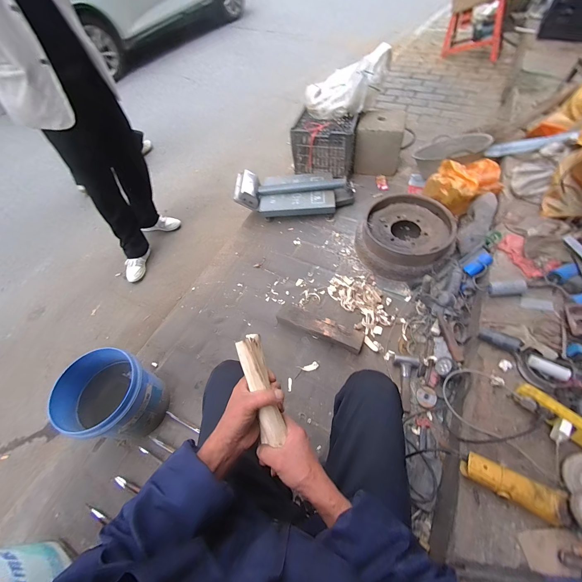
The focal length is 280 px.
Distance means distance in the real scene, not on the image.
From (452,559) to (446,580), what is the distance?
0.445 meters

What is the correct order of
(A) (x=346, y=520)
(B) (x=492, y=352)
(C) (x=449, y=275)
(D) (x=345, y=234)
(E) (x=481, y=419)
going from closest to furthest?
(A) (x=346, y=520) < (E) (x=481, y=419) < (B) (x=492, y=352) < (C) (x=449, y=275) < (D) (x=345, y=234)

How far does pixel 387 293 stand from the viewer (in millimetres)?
1270

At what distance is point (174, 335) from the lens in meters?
1.276

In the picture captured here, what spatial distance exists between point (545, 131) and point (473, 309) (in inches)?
40.99

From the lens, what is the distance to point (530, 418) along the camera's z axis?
0.792m

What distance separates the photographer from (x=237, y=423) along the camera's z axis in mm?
432

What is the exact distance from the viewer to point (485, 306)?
1.035m

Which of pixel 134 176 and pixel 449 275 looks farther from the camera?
pixel 134 176

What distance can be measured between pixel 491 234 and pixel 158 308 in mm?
1710

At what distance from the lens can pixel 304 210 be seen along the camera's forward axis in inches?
59.81

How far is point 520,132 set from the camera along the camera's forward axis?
59.66 inches

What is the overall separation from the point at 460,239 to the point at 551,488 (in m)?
0.971

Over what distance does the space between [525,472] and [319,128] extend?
174.7 cm

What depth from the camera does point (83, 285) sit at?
178.7 centimetres

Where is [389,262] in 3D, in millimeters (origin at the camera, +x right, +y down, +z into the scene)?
(443, -128, 1243)

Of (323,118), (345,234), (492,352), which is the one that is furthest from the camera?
(323,118)

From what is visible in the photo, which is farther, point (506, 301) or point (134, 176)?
point (134, 176)

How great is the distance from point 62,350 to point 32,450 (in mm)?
491

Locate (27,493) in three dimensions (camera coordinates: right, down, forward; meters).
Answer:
(-0.969, 0.743, 1.015)

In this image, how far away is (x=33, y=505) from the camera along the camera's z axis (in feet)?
3.230

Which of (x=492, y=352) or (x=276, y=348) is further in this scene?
(x=276, y=348)

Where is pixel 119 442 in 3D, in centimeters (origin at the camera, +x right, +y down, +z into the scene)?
(-64.6, 57.3, 104.2)
